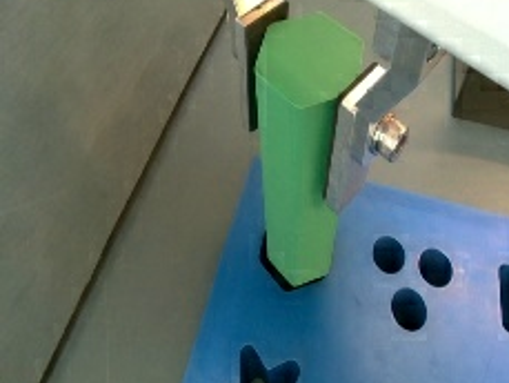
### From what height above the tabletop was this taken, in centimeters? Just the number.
23

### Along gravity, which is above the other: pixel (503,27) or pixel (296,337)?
pixel (503,27)

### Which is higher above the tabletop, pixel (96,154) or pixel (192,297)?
pixel (96,154)

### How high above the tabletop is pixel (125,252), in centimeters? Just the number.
0

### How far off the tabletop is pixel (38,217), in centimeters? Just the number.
5

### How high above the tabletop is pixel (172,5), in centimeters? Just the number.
5

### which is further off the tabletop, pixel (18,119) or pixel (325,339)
pixel (18,119)

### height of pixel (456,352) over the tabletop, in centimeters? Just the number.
5

